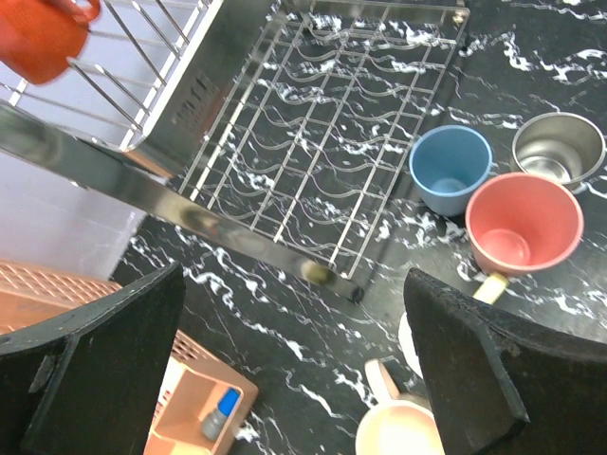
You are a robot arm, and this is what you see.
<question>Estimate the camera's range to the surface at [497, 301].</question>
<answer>16.4 inches</answer>
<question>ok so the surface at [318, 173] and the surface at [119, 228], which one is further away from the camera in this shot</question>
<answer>the surface at [119, 228]</answer>
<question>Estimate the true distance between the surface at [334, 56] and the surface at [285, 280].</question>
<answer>14.5 inches</answer>
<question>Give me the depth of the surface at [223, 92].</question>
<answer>7.3 inches</answer>
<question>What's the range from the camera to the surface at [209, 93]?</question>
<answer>7.0 inches</answer>
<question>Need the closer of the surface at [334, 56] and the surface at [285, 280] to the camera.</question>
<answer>the surface at [285, 280]</answer>
